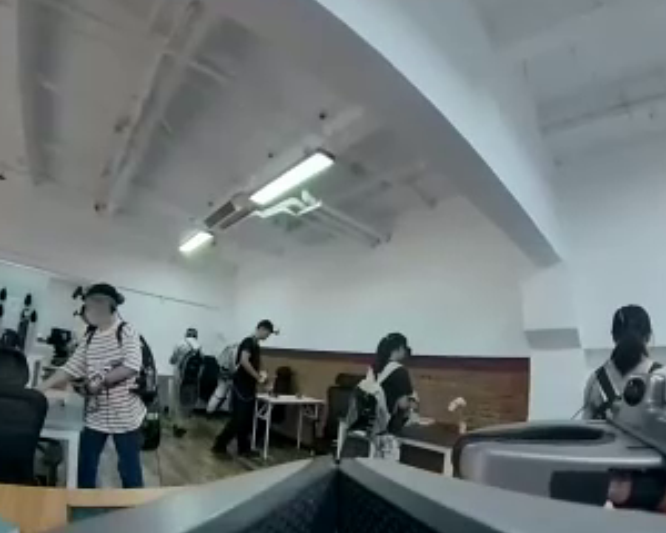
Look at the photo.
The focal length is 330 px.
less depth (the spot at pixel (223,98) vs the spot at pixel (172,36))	spot at pixel (172,36)
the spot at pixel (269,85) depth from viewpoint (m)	2.73
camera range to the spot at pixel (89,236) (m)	5.14
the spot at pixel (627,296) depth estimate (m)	2.09
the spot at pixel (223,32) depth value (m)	2.23
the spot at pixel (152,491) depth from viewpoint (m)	0.87
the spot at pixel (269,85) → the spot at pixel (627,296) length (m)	3.36
